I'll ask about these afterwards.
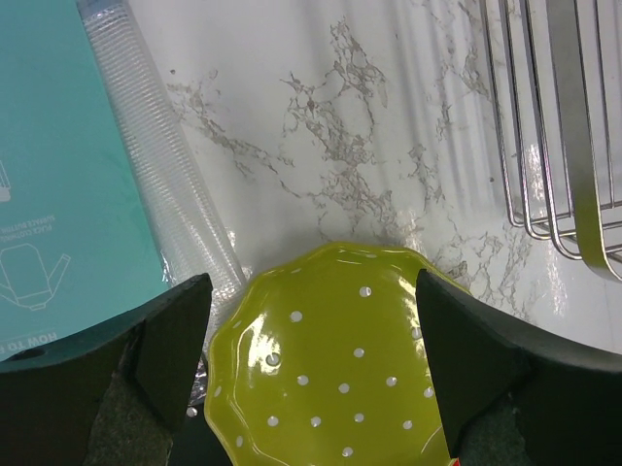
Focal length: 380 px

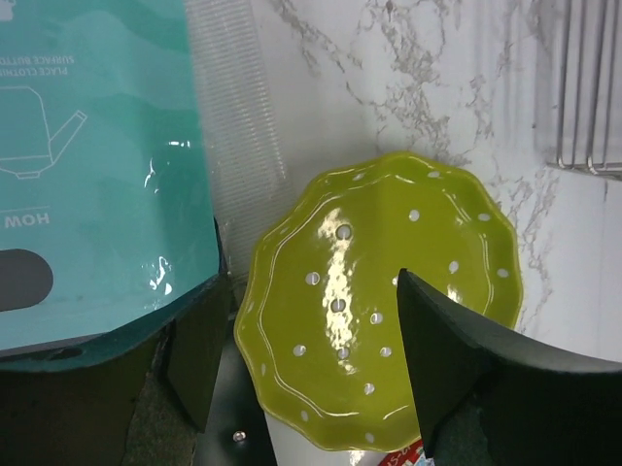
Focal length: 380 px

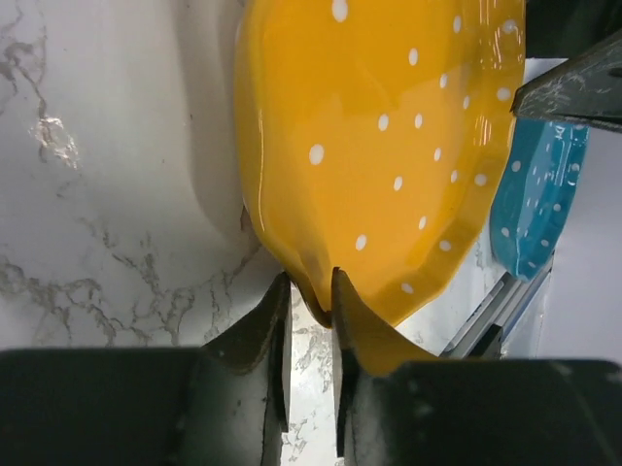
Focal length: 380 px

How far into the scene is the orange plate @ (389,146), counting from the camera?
about 16.9 centimetres
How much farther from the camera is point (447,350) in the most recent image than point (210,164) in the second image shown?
10.8 centimetres
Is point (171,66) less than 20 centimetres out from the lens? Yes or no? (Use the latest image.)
yes
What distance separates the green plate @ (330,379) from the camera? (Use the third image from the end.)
about 26.7 centimetres
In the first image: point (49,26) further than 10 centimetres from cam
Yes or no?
yes
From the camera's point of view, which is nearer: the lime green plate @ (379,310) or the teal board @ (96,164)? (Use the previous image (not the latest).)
the teal board
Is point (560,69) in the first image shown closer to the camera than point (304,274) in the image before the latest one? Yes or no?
yes
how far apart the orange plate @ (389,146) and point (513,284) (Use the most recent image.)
about 32.9 centimetres
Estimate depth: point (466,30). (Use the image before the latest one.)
about 24.7 centimetres
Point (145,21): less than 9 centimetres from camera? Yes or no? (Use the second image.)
no
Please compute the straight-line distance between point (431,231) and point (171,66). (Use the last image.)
about 15.8 centimetres
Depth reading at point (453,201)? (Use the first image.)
about 26.5 centimetres
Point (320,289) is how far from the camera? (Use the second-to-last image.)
about 23.7 centimetres
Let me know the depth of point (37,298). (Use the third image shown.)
about 9.3 centimetres
